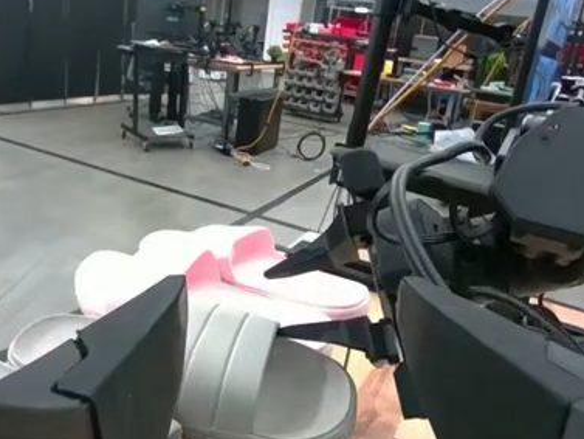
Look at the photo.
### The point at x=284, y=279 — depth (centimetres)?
Roughly 53.3 centimetres from the viewpoint.

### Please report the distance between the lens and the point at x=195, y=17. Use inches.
197.6 inches.

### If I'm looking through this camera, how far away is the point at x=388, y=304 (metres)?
It's about 0.347 metres away.

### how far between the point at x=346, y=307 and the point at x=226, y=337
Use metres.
That's roughly 0.183 metres.

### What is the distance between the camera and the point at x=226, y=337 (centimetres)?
Somewhere near 33.4 centimetres.

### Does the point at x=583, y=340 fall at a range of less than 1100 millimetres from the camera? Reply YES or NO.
YES.

